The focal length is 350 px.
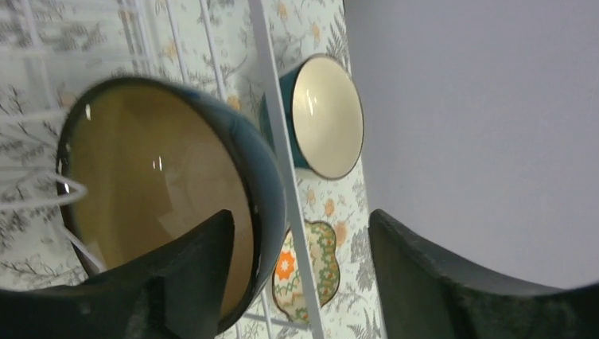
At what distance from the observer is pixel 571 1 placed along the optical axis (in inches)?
14.17

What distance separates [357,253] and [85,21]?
1.242 feet

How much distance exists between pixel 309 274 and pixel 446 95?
35.6cm

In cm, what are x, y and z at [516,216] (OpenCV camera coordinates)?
(27.4, 5.9, 42.7)

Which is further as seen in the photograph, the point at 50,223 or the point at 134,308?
the point at 50,223

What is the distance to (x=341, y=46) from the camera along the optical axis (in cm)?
45.3

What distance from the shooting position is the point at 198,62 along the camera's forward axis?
285mm

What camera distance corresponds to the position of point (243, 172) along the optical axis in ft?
0.412

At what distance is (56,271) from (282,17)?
11.92 inches

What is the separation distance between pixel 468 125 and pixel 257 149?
390mm

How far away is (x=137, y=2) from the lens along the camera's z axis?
248 millimetres

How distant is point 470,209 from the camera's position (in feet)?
1.510

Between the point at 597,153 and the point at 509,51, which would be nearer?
the point at 597,153

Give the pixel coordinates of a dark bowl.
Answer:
(161, 187)

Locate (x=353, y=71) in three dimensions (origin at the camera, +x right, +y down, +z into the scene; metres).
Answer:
(0.083, -0.150, 0.528)

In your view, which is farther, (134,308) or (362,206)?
(362,206)

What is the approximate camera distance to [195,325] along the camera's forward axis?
98mm

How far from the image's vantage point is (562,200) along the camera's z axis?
395mm
